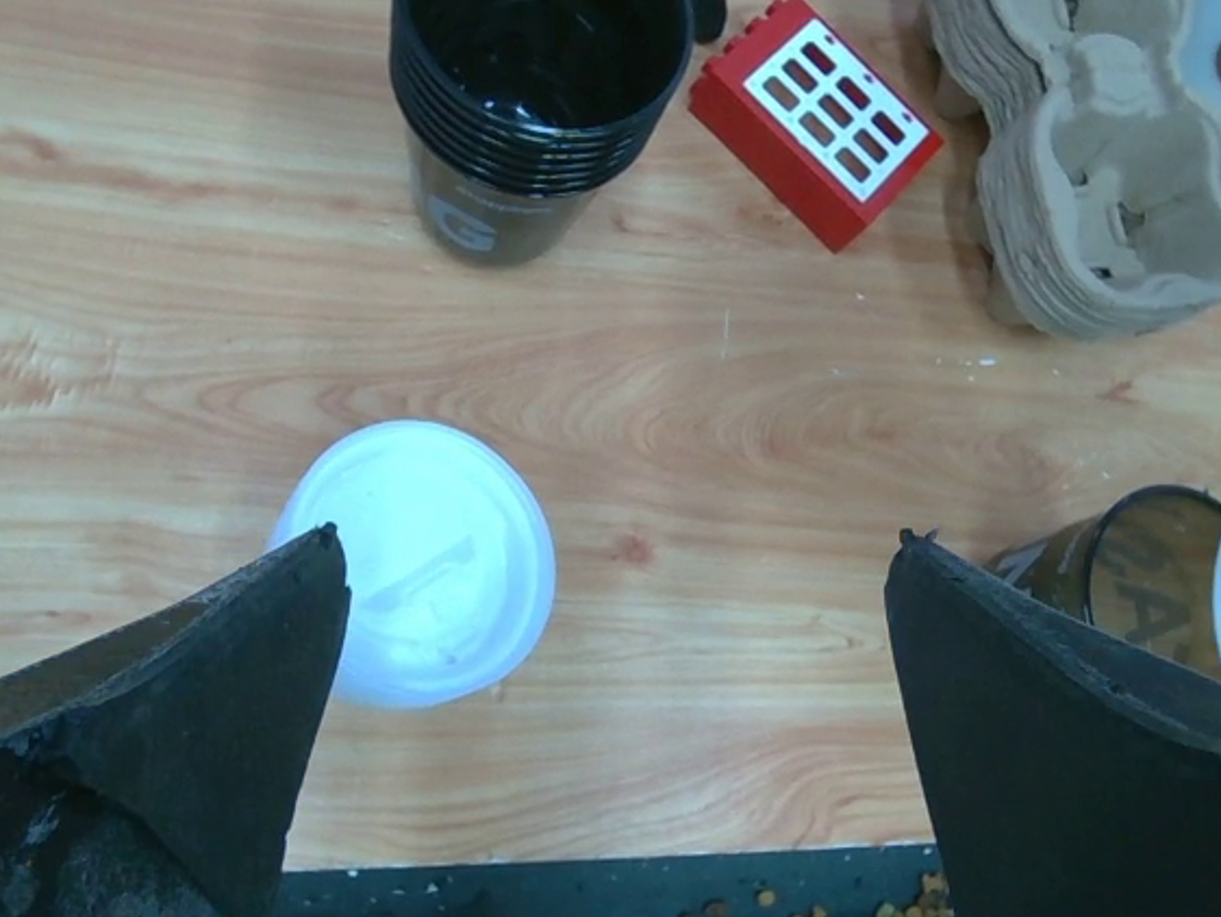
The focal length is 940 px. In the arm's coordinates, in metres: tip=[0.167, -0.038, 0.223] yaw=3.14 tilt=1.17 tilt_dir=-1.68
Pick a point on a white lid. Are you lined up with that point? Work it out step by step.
White lid: pixel (426, 500)
Where the gripper would land if it went straight down: (489, 626)
Error right in the picture ~ -0.023 m
Error up in the picture ~ 0.040 m
Picture right, in the arm's axes = (cos(yaw), sin(yaw)) = (cos(3.14), sin(3.14)) = (-1.000, 0.002)
Picture up, in the arm's axes = (-sin(yaw), cos(yaw)) = (-0.002, -1.000)
Move = error right * picture right + error up * picture up = -0.023 * (-1.000, 0.002) + 0.040 * (-0.002, -1.000) = (0.023, -0.040) m
New position = tip + move = (0.167, -0.038) + (0.023, -0.040) = (0.190, -0.078) m
Distance to move = sqrt(0.023**2 + (-0.040)**2) = 0.046 m
Lined up (within 0.02 m)? 0.046 >= 0.02, so no
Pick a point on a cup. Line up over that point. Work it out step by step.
Cup: pixel (542, 5)
Where the gripper would land if it went straight down: (489, 626)
Error right in the picture ~ 0.004 m
Error up in the picture ~ 0.210 m
Picture right, in the arm's axes = (cos(yaw), sin(yaw)) = (cos(3.14), sin(3.14)) = (-1.000, 0.002)
Picture up, in the arm's axes = (-sin(yaw), cos(yaw)) = (-0.002, -1.000)
Move = error right * picture right + error up * picture up = 0.004 * (-1.000, 0.002) + 0.210 * (-0.002, -1.000) = (-0.004, -0.210) m
New position = tip + move = (0.167, -0.038) + (-0.004, -0.210) = (0.163, -0.248) m
Distance to move = sqrt((-0.004)**2 + (-0.210)**2) = 0.210 m
Lined up before the move (within 0.02 m)? 0.210 >= 0.02, so no
